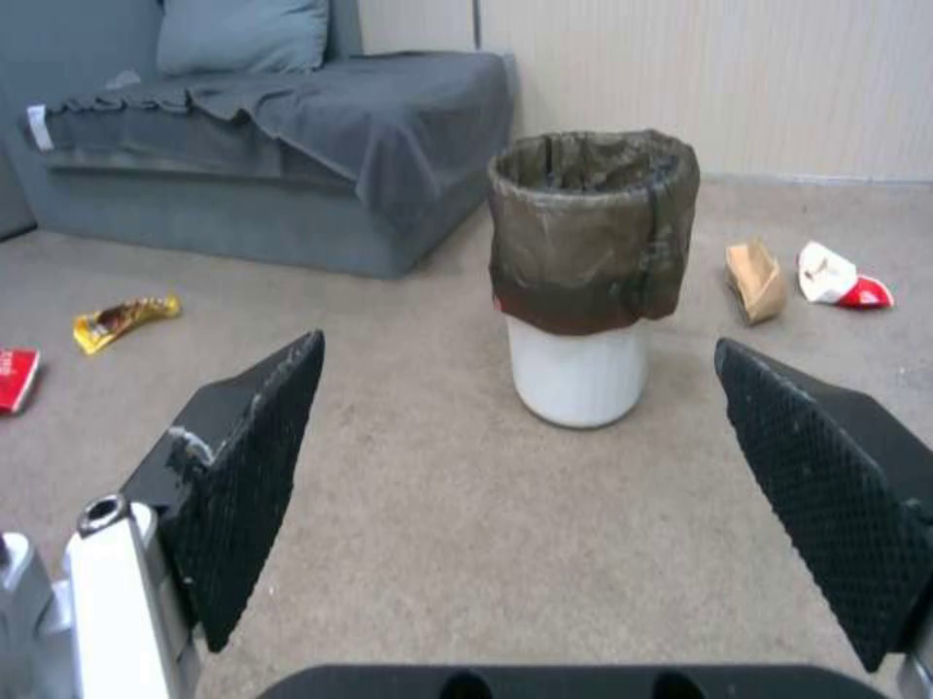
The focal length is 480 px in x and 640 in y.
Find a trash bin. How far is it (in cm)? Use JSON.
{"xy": [587, 276], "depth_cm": 55.2}
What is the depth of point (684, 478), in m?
0.579
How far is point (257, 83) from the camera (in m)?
1.192
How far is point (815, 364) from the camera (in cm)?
71.9
